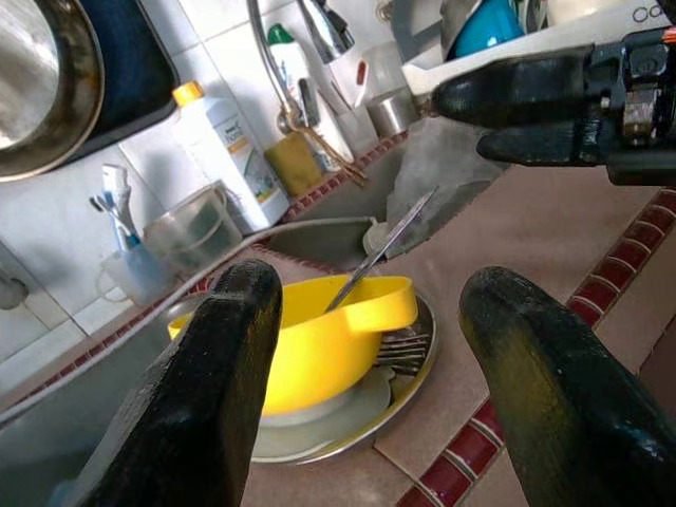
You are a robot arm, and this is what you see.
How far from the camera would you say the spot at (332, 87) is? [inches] It's roughly 28.3 inches from the lens.
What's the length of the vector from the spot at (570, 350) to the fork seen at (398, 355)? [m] That's roughly 0.207 metres.
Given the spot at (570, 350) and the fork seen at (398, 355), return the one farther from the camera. The fork seen at (398, 355) is further.
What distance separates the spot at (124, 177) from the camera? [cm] About 54.8 centimetres.
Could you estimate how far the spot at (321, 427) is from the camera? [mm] The camera is 216 millimetres from the spot at (321, 427).
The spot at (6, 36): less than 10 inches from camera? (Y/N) N
